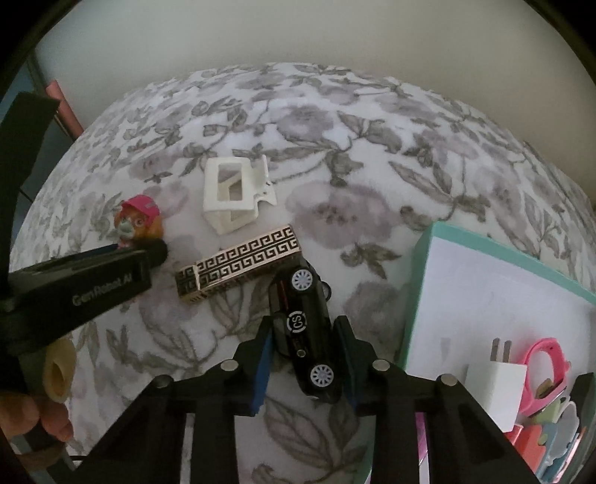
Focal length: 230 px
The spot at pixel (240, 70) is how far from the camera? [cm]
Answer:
Approximately 29.5 cm.
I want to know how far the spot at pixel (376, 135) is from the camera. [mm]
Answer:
I'd say 182 mm.
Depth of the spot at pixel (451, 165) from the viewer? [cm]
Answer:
Around 16.4 cm.
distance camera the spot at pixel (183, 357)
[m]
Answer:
0.123 m from the camera.
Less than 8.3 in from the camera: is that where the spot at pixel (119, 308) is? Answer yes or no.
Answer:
Yes.
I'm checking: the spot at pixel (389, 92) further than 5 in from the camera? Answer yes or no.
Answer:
Yes.
